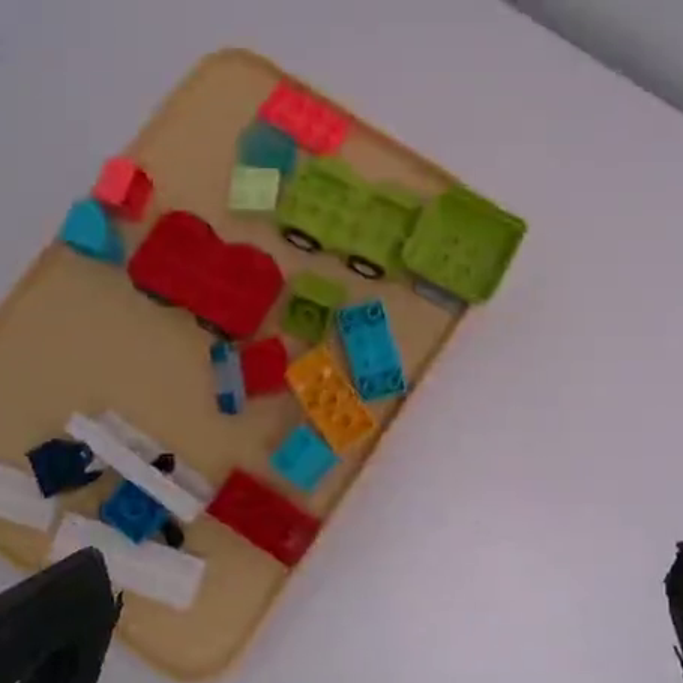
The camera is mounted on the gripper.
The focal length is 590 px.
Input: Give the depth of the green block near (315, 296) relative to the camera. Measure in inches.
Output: Depth: 15.1 inches.
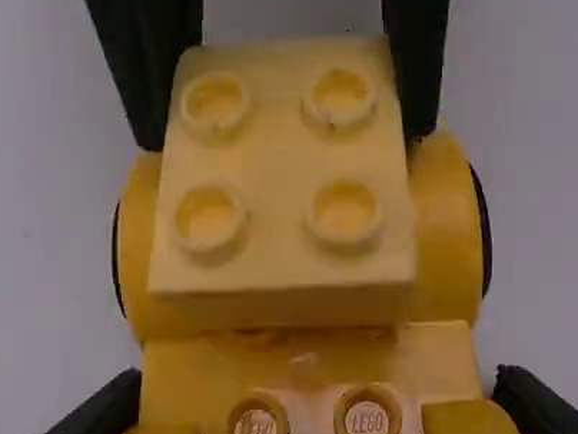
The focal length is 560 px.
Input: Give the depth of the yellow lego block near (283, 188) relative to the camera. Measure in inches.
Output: Depth: 2.8 inches.
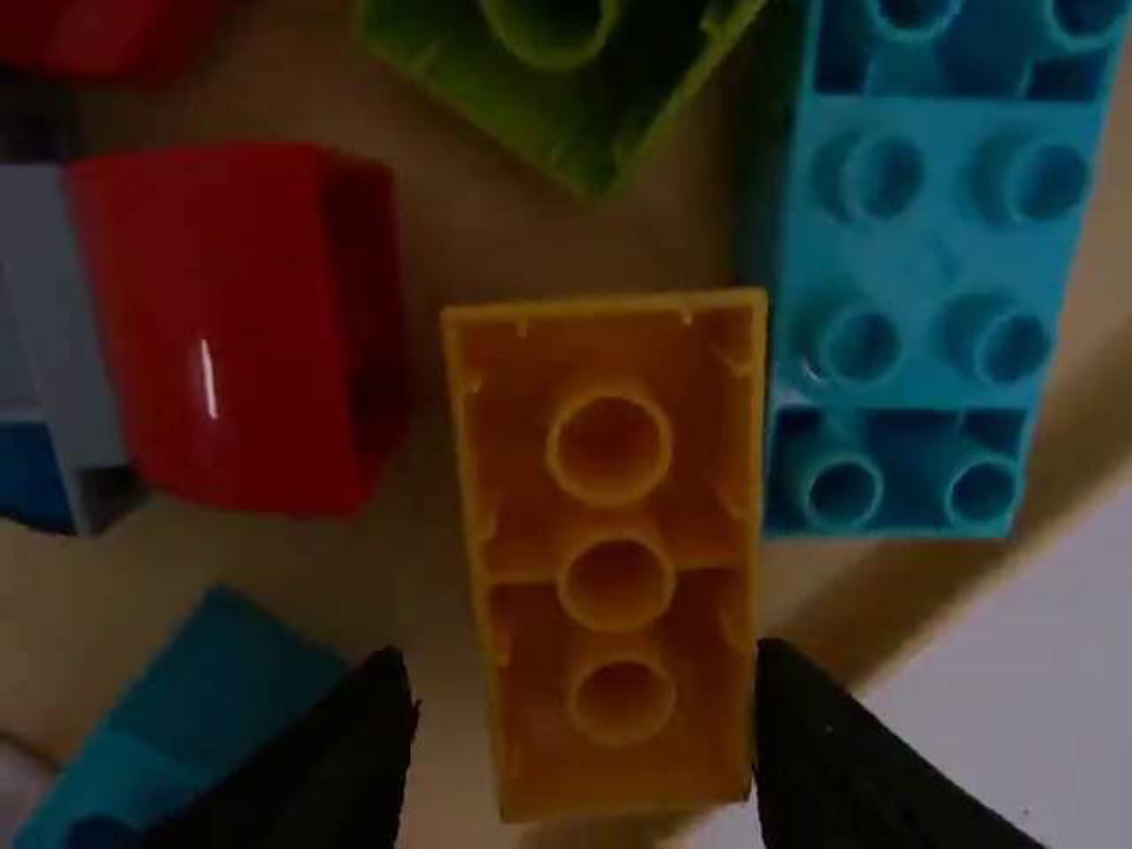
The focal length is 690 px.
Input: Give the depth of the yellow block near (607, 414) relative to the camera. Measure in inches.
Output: Depth: 2.7 inches.
